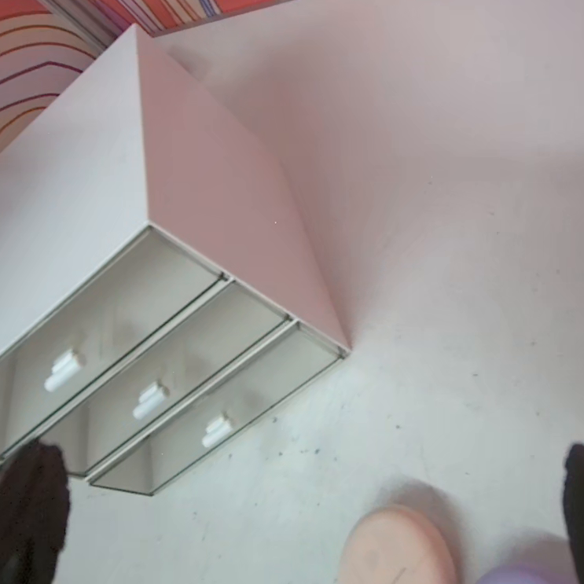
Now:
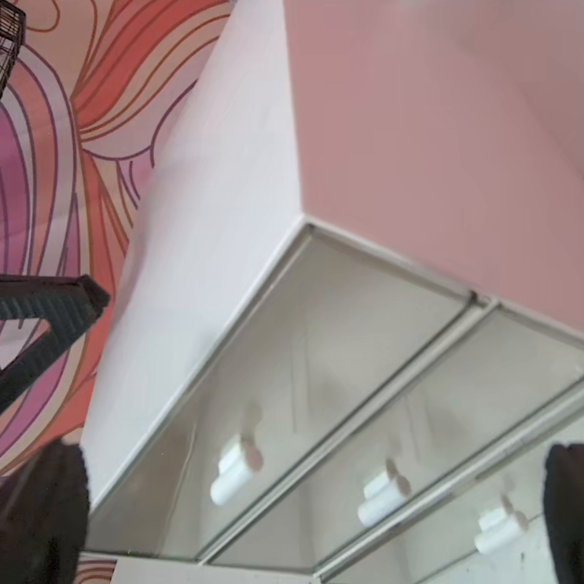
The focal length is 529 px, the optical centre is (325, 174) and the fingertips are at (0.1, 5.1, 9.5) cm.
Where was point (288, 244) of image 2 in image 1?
[134, 236]
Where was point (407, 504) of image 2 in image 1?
[165, 412]
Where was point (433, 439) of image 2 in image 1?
[185, 366]
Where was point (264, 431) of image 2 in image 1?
[86, 349]
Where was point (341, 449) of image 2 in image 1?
[131, 370]
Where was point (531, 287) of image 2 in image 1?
[252, 279]
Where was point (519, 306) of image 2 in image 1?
[245, 284]
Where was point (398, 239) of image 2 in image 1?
[198, 242]
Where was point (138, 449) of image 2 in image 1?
out of view
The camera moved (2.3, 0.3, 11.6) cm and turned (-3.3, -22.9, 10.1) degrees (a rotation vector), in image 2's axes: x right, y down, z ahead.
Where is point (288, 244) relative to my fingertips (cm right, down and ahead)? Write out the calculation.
In image 1: (134, 236)
Lens distortion: small
Corrected for the turn = (134, 236) rotated by (3.3, 22.9, -10.1) degrees = (363, 215)
Shift in x = 363 - 288 = 75 px
Pixels from centre = 363 - 325 = 38 px
Depth = (focal length · move right - pixels from centre · move ahead) / shift = (529 · 2.3 - 38 · 11.6) / 75 = (1216.7 - 440.8) / 75 = 775.9 / 75 = 10.3 cm
Right of the camera = (x - centre x) · depth / focal length = (288 - 325) · 10.3 / 529 = -0.7 cm
Down from the camera = (y - centre y) · depth / focal length = (244 - 174) · 10.3 / 529 = 1.4 cm
From the fingertips = (right, down, depth) - fingertips = (-0.7, 1.4, 10.3) - (0.1, 5.1, 9.5) = (-0.8, -3.7, 0.8) cm
Between the fingers? no
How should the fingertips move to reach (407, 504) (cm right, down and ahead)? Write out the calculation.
In image 1: (165, 412)
Lens distortion: small
Corrected for the turn = (165, 412) rotated by (3.3, 22.9, -10.1) degrees = (421, 376)
Shift in y = 376 - 504 = -128 px
Pixels from centre = 376 - 174 = 202 px
Depth = (focal length · move down - pixels from centre · move ahead) / shift = (529 · 0.3 - 202 · 11.6) / (-128) = (158.7 - 2343.2) / (-128) = -2184.5 / (-128) = 17.1 cm
Right of the camera ≈ 2.7 cm
Down from the camera ≈ 10.0 cm
From the fingertips = (right, down, depth) - fingertips = (2.7, 10.0, 17.1) - (0.1, 5.1, 9.5) = (2.6, 4.9, 7.6) cm
Between the fingers? no
